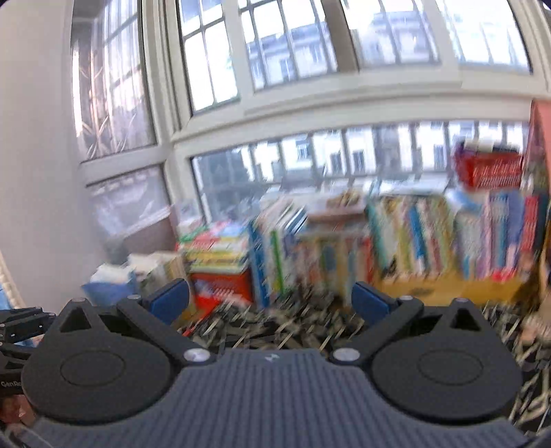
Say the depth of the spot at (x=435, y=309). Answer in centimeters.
I'd say 7.2cm.

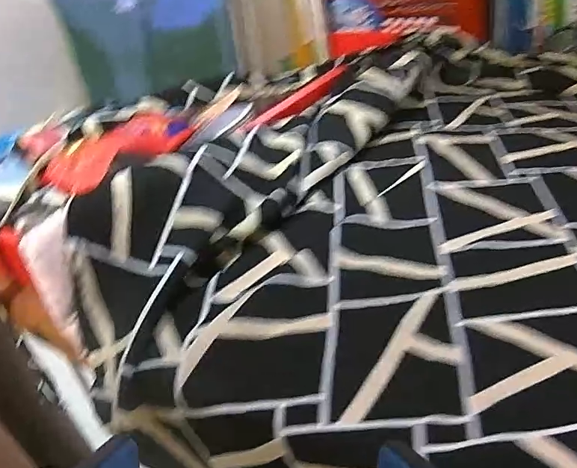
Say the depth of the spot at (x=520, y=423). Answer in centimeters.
I'd say 22.1cm.

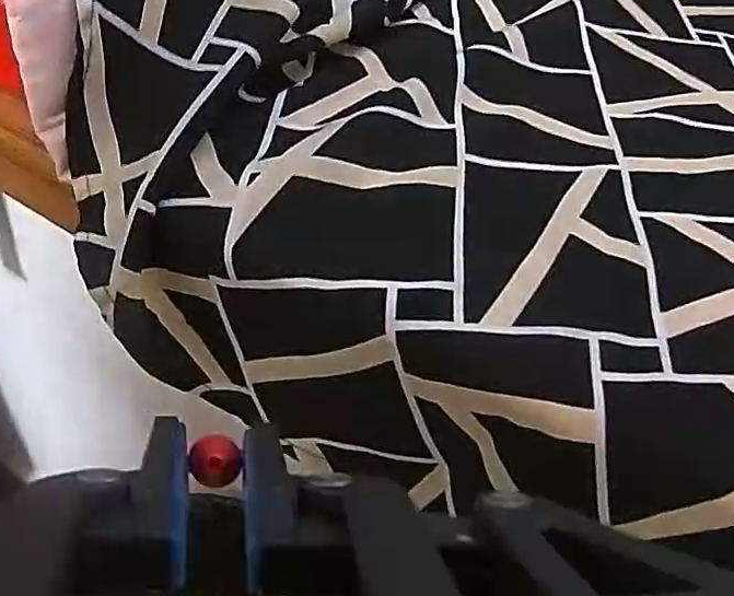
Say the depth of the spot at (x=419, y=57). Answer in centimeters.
I'd say 36.9cm.

